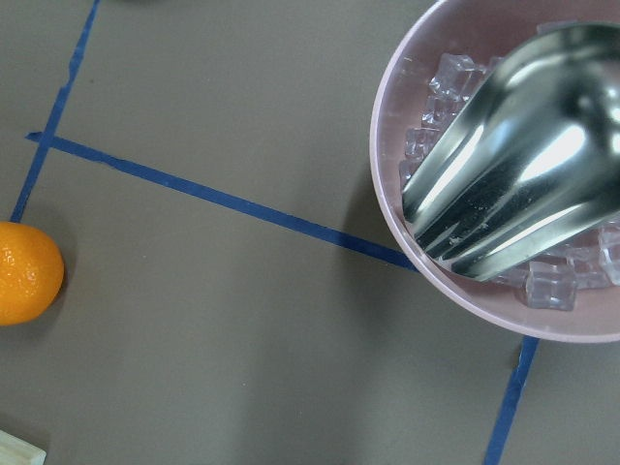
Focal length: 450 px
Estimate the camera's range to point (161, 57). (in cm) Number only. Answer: 36.3
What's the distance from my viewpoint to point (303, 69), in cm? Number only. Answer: 34.6
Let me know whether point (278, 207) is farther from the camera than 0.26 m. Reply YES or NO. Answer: YES
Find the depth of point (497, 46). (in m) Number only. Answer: 0.287
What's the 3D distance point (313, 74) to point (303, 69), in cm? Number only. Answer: 0.9
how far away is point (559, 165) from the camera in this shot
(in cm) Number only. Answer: 23.9
